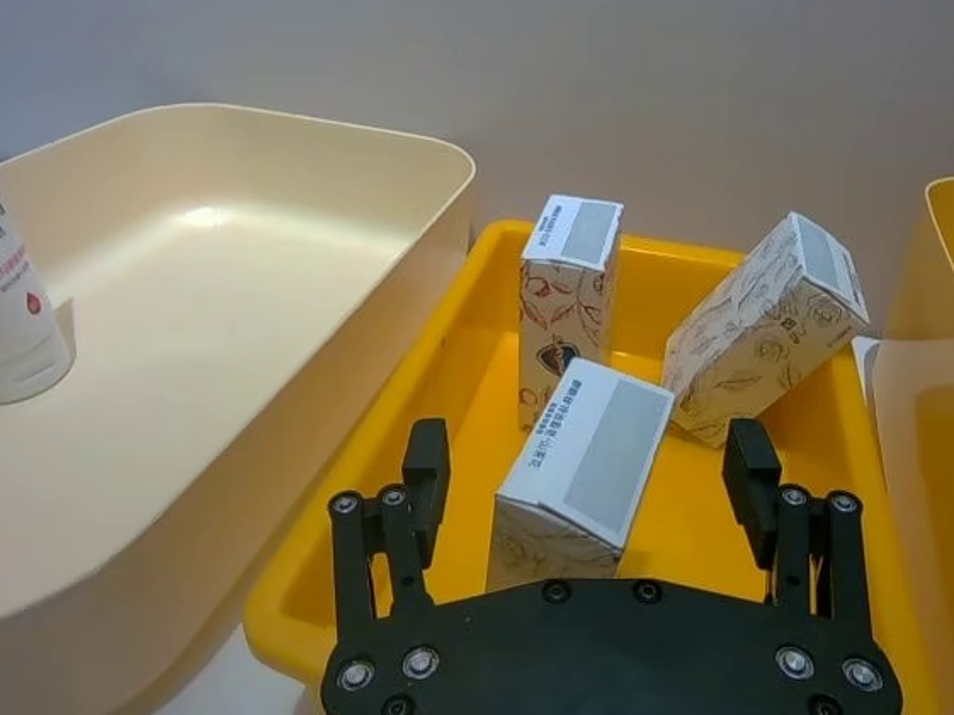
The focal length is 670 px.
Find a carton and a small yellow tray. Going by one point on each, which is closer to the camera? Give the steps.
Carton: at (788, 307), depth ~ 26.9 cm
Small yellow tray: at (459, 373), depth ~ 31.0 cm
Comparison: 26.9 < 31.0
Answer: carton
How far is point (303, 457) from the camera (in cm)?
26.3
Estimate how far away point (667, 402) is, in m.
0.203
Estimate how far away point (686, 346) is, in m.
0.328
